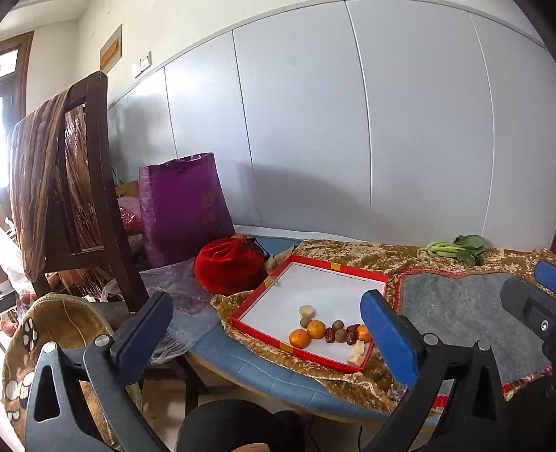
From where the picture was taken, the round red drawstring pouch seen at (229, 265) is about 48.8 centimeters away.
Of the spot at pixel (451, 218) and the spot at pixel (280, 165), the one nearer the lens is the spot at pixel (451, 218).
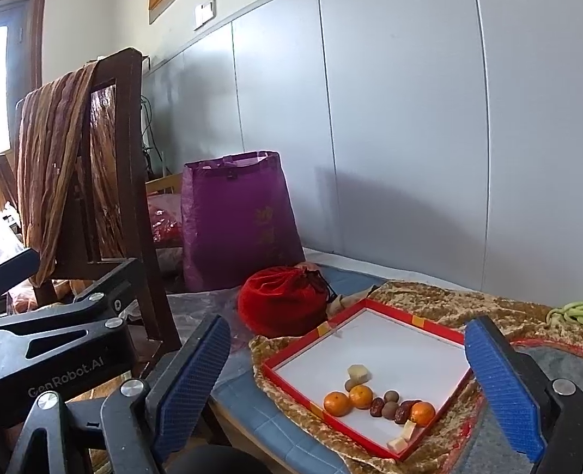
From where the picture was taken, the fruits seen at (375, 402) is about 41.9 centimeters away.
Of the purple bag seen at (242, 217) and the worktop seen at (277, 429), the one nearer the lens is the worktop.
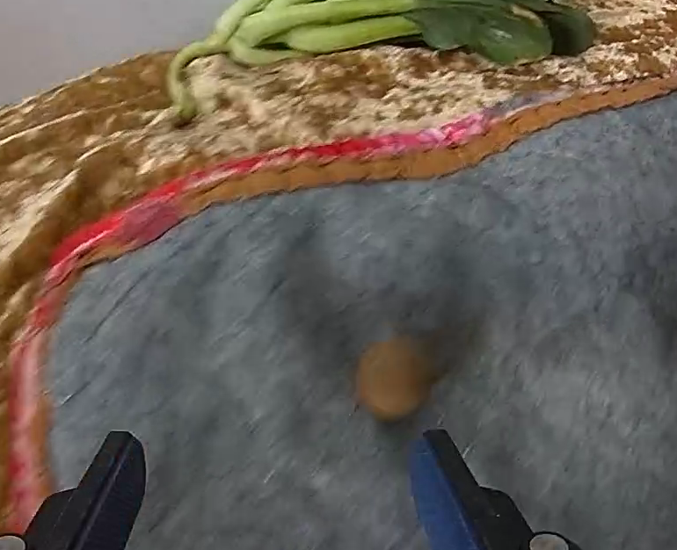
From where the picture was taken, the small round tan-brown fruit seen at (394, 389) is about 15.0 centimeters away.
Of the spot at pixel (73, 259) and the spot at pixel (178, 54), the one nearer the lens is the spot at pixel (73, 259).
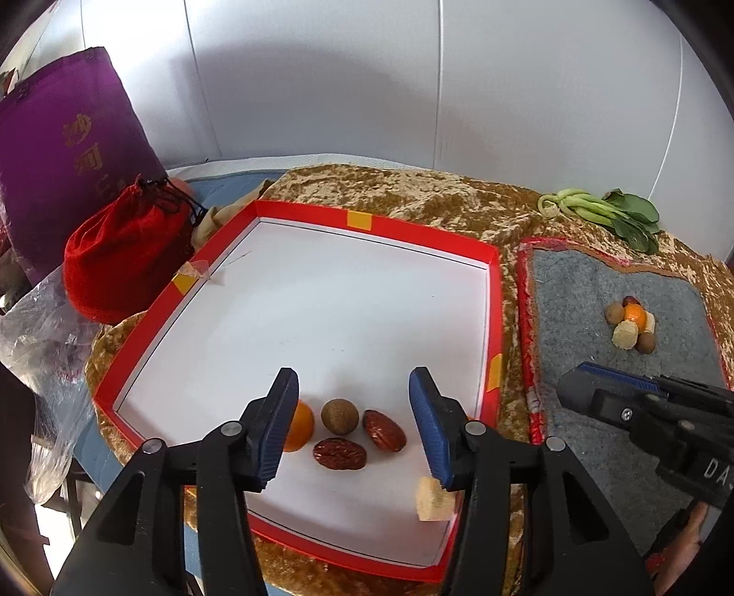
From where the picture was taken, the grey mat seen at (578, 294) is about 21.9 centimeters away.
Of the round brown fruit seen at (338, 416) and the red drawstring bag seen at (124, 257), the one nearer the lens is the round brown fruit.
